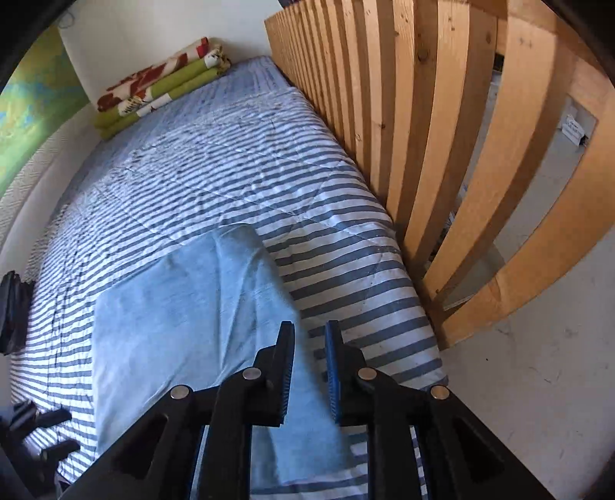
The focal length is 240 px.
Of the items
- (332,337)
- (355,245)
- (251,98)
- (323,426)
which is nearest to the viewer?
(332,337)

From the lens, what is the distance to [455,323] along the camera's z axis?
0.189 metres

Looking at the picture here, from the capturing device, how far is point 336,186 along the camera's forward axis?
31.2 cm

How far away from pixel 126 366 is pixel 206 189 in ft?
0.986

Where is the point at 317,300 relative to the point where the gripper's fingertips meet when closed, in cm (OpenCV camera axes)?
(0.9, -0.2, 11.0)

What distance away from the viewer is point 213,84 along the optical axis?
864 mm

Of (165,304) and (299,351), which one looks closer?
(299,351)

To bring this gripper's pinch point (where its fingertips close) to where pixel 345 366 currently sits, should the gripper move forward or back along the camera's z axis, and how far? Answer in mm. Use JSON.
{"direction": "back", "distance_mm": 44}

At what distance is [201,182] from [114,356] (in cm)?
31.7

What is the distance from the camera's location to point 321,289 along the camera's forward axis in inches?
9.63

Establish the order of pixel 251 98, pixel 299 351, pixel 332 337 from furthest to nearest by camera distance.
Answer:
pixel 251 98 → pixel 299 351 → pixel 332 337

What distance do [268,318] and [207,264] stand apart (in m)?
0.085

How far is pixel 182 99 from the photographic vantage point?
0.858 m

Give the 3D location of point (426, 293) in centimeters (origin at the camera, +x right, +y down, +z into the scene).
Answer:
(13.1, 2.9, 23.6)

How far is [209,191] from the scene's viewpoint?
0.358 metres

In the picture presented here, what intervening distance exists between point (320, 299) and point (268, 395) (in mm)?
172

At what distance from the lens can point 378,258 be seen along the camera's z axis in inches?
9.84

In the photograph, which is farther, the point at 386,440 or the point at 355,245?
the point at 355,245

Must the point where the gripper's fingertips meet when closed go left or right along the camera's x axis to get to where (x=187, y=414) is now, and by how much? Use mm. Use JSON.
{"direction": "left", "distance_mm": 38}

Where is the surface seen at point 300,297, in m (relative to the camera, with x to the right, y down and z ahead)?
(-0.007, 0.031, 0.244)

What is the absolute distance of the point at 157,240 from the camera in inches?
12.86

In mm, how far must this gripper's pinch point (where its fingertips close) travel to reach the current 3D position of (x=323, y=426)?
75

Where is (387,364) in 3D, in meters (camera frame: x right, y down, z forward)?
(0.074, 0.090, 0.197)

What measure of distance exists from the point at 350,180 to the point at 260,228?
0.460 feet

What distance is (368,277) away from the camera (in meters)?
0.243

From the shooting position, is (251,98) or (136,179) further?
(251,98)

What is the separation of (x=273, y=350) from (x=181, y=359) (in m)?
0.152
